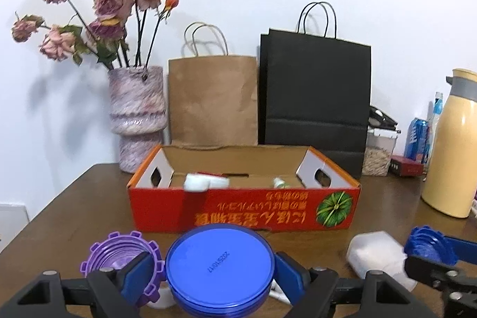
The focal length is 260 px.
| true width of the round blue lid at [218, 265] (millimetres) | 60 |
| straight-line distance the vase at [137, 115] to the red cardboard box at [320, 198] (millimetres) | 388 |
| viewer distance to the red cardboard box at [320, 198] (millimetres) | 334 |
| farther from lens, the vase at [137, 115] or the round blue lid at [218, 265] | vase |
